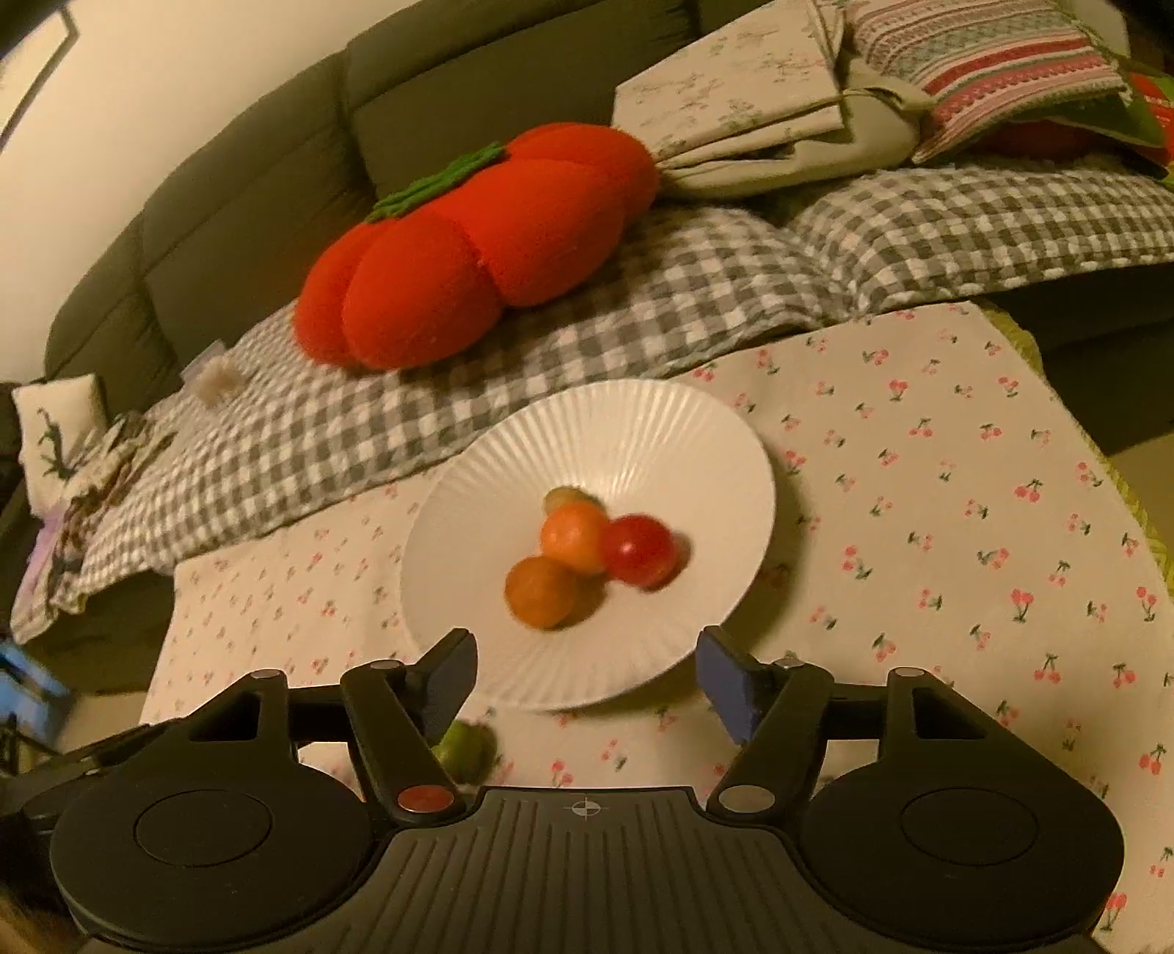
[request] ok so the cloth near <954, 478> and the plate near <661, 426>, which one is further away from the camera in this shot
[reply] The plate.
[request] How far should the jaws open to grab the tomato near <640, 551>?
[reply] ~4.0cm.
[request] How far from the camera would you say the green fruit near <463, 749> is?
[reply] ~24.4cm.
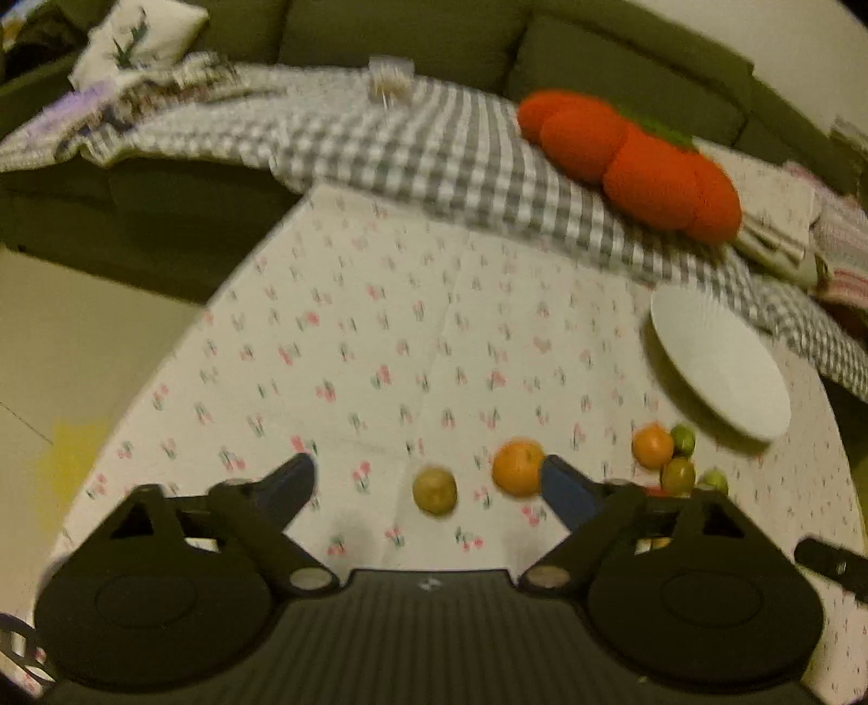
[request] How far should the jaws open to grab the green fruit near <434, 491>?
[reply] ~2.5cm.
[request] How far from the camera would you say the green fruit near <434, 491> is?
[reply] ~21.5cm.
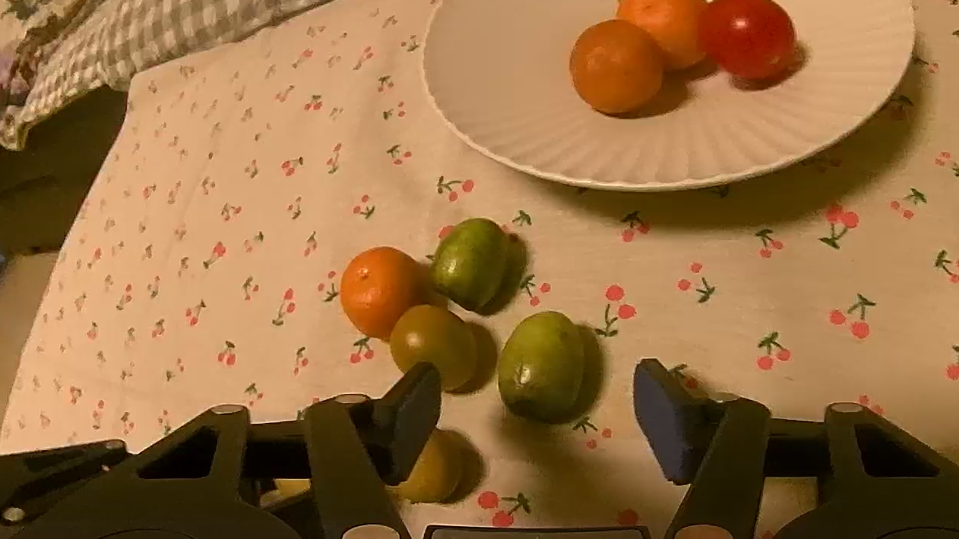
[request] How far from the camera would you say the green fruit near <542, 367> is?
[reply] ~16.9cm.
